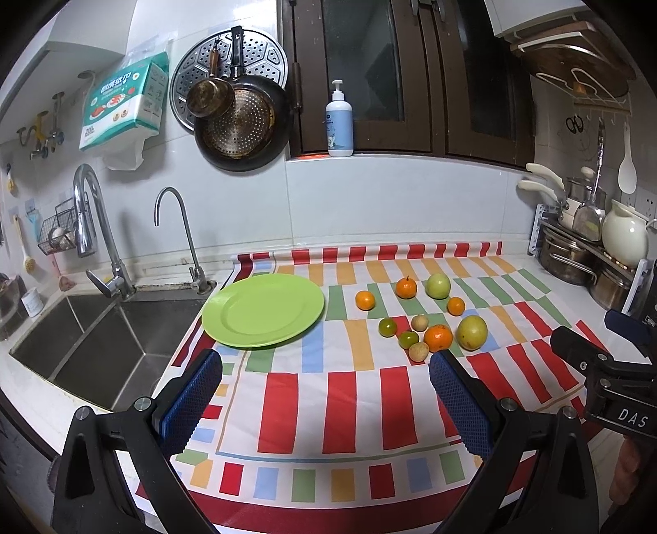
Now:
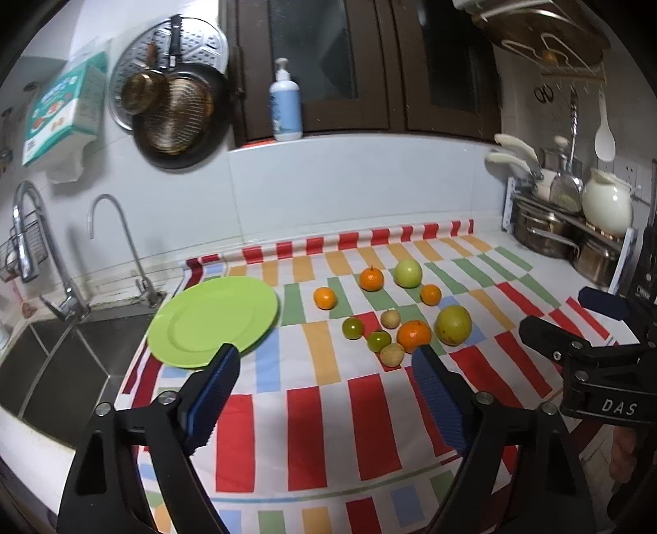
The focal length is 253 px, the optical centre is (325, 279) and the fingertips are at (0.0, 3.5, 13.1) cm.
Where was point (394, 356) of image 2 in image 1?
[420, 352]
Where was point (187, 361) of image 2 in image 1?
[238, 341]
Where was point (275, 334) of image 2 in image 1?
[320, 326]
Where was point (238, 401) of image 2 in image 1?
[285, 378]
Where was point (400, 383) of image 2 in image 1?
[423, 375]
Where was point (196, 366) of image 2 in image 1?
[247, 346]
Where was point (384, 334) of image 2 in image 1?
[413, 334]
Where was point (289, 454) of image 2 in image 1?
[326, 423]
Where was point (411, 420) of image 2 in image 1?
[429, 405]
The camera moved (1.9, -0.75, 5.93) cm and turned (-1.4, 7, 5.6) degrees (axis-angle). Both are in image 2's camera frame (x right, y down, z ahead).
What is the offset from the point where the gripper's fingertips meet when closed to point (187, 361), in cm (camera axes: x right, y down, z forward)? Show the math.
Same point in image 1: (238, 341)
Lens distortion: too large to triangulate
Estimated depth ≈ 27.7 cm
Right of the camera ≈ -17.6 cm
Down from the camera ≈ 10.5 cm
From the fingertips = (right, down, depth) - fingertips = (-17.6, 10.5, 27.7) - (0.0, 3.5, 13.1) = (-17.6, 7.0, 14.6) cm
Between the fingers? no
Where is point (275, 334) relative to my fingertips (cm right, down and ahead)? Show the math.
Same point in image 1: (320, 326)
Lens distortion: too large to triangulate
Estimated depth ≈ 33.8 cm
Right of the camera ≈ -6.9 cm
Down from the camera ≈ 7.6 cm
From the fingertips = (right, down, depth) - fingertips = (-6.9, 7.6, 33.8) - (0.0, 3.5, 13.1) = (-6.9, 4.1, 20.7) cm
Between the fingers? no
